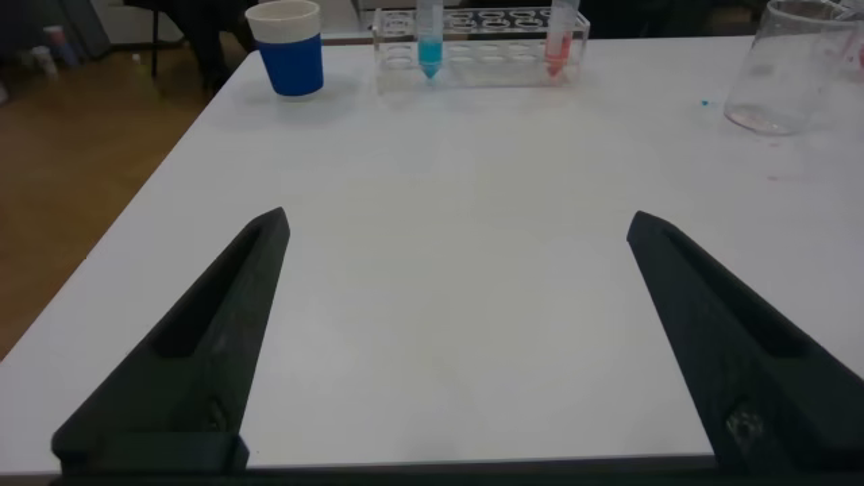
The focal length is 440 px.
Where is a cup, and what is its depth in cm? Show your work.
Location: (286, 66)
Edges: (260, 50), (320, 46)
Size in the image = √((320 − 260)² + (50 − 46)²) = 60 px
Real size ≈ 6.3 cm
Depth = focal length × real size / size in the image = 440 × 6.3 / 60 = 46.2 cm
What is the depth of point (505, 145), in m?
0.424
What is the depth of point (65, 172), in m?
1.737
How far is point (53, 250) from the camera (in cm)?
139.6
